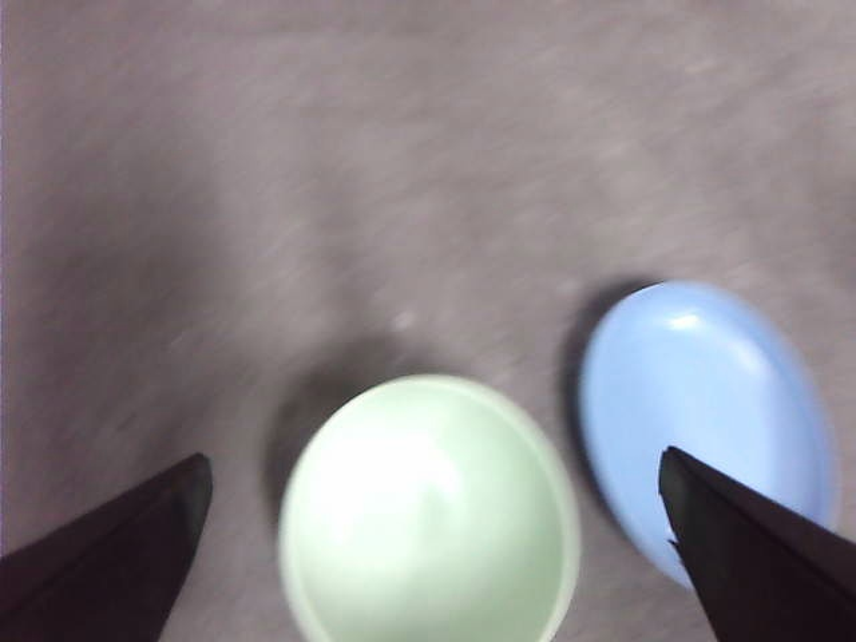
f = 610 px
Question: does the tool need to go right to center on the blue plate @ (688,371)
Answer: Yes

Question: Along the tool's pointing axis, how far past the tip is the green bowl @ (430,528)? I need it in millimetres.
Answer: 157 millimetres

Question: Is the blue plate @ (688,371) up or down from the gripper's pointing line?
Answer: Down

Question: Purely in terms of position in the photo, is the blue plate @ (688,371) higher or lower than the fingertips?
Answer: Higher

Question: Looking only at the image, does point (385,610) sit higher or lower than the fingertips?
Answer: Lower

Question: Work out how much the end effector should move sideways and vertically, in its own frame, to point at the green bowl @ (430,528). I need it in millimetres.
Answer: 5 millimetres left / 143 millimetres down

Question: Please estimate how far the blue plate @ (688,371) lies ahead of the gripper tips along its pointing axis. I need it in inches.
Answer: 10.7 inches

